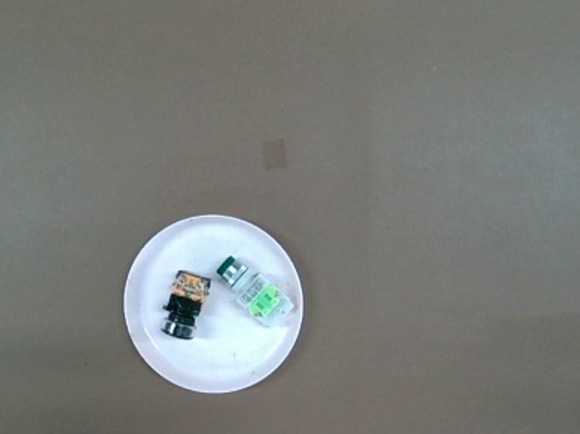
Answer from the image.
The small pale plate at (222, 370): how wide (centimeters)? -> 18.8 cm.
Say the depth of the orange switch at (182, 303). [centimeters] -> 58.3 cm.
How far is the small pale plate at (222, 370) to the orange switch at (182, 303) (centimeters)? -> 8.8 cm.
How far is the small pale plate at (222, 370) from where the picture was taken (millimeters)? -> 618 mm.
